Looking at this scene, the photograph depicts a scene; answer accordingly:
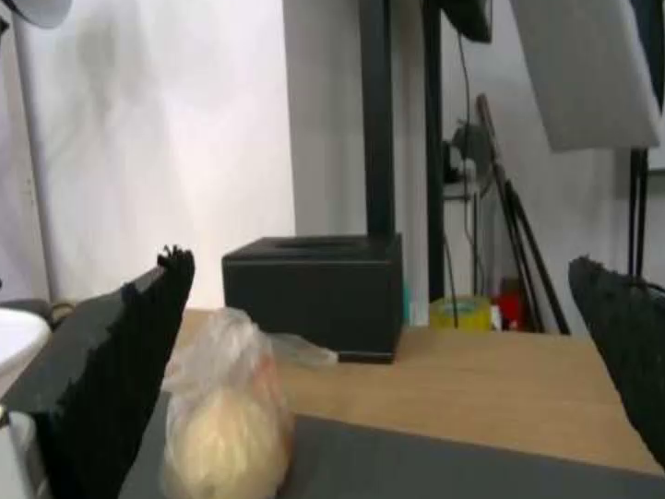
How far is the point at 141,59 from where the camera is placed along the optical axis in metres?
0.743

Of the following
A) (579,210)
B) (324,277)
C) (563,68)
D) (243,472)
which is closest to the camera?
(243,472)

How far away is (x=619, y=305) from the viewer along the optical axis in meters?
0.103

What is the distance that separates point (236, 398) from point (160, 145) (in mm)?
534

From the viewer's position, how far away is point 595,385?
0.411 metres

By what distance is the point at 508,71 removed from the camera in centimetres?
256.2

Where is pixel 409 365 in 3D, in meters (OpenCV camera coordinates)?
(0.083, 0.095, 0.486)

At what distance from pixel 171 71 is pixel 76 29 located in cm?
21.5

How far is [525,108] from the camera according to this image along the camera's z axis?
254.2cm

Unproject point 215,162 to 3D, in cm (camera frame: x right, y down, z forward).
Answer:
(-18.3, -10.1, 70.8)

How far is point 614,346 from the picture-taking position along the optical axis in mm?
105

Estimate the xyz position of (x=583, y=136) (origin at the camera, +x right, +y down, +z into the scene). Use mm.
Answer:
(879, -295, 1558)

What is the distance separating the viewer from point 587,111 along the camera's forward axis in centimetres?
148.6

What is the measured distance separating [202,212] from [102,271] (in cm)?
24.9

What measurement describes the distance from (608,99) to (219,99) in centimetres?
125.5

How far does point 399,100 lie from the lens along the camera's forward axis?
1166 mm

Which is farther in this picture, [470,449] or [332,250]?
[332,250]

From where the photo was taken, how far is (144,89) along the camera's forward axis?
0.749 meters

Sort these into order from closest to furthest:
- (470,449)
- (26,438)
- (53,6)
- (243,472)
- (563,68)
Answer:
(26,438), (243,472), (470,449), (53,6), (563,68)

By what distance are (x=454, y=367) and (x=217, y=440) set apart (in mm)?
276

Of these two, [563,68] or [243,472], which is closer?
[243,472]

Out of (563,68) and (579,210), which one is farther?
(579,210)

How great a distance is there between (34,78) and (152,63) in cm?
28.6
